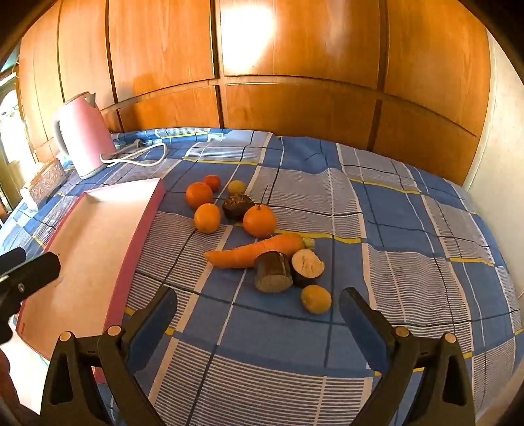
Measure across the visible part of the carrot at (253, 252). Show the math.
Actual size ≈ 10.8 cm
Edge pixels: (211, 263), (311, 239)
Size in pixels = sqrt((311 - 211)^2 + (263 - 239)^2) = 103 px
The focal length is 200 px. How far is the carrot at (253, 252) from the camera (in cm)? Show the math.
Distance = focal length * actual size / size in pixels = 200 * 10.8 / 103 = 21.0 cm
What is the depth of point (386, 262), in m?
0.206
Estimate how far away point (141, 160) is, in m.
0.421
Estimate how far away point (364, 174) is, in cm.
34.2
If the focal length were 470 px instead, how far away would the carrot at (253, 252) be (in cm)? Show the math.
Distance = focal length * actual size / size in pixels = 470 * 10.8 / 103 = 49.3 cm
